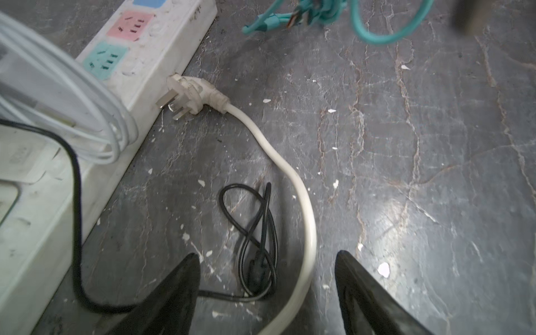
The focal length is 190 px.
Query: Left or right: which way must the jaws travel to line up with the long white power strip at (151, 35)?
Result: left
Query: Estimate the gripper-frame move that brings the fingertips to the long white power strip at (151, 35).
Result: left: 104 mm, up: 105 mm, forward: 135 mm
